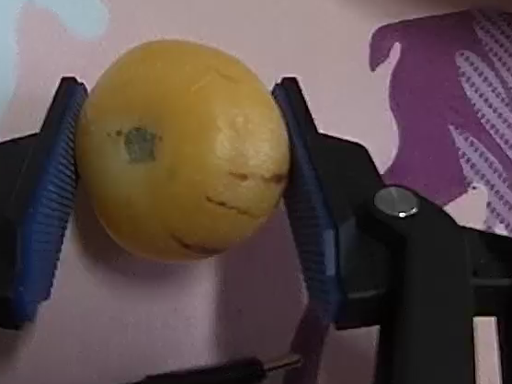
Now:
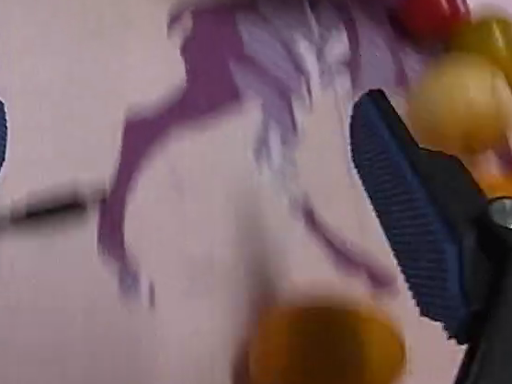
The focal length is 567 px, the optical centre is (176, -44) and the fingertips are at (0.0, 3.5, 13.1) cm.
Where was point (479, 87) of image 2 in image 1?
out of view
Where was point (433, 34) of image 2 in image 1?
out of view
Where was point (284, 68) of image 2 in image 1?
[509, 131]
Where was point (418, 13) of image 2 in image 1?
out of view
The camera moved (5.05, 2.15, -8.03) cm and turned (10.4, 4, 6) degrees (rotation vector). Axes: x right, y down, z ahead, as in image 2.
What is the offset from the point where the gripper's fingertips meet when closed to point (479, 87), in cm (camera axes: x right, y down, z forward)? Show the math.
In image 1: out of view, so can't triangulate
Estimated depth ≈ 16.8 cm
Right of the camera ≈ 10.2 cm
Down from the camera ≈ 4.4 cm
Offset = (right, down, depth) − fingertips = (10.2, 4.4, 16.8) − (0.0, 3.5, 13.1) = (10.2, 0.9, 3.7) cm
Between the fingers? no
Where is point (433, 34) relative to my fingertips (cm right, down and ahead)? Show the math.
In image 1: out of view, so can't triangulate
Estimated depth ≈ 21.7 cm
Right of the camera ≈ 10.7 cm
Down from the camera ≈ 3.2 cm
Offset = (right, down, depth) − fingertips = (10.7, 3.2, 21.7) − (0.0, 3.5, 13.1) = (10.7, -0.3, 8.6) cm
Between the fingers? no
